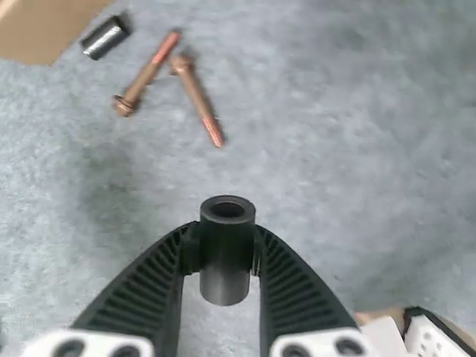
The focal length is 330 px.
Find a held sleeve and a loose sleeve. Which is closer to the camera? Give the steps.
Held sleeve: at (224, 256), depth ~ 11.1 cm
Loose sleeve: at (105, 38), depth ~ 25.3 cm
Comparison: 11.1 < 25.3
Closer: held sleeve
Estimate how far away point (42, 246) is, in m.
0.313
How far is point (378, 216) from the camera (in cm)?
25.0
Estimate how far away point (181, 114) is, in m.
0.266
